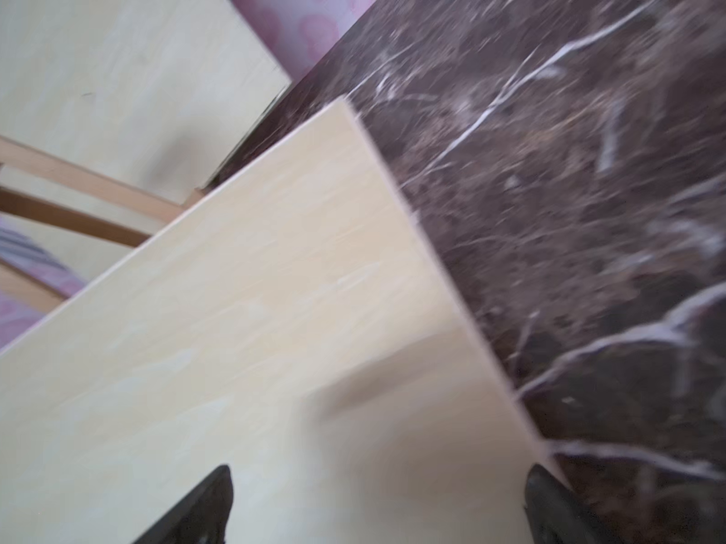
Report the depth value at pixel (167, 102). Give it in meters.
0.372
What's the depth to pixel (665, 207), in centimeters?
13.1
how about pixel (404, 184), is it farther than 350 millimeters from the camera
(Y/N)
N.
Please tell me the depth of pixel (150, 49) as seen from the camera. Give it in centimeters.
35.0
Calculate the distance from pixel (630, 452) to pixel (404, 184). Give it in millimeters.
199
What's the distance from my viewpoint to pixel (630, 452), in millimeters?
112
